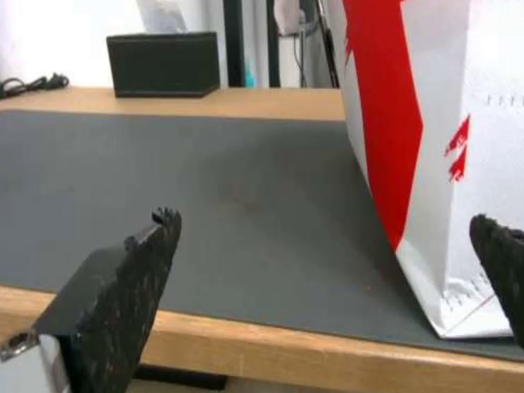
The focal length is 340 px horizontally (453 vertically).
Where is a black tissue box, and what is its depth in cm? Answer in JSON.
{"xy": [151, 65], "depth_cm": 71.2}
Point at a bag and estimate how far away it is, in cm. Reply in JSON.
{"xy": [488, 80], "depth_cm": 16.1}
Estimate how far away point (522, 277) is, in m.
0.098
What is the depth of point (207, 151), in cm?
45.4
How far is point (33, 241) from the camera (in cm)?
29.0
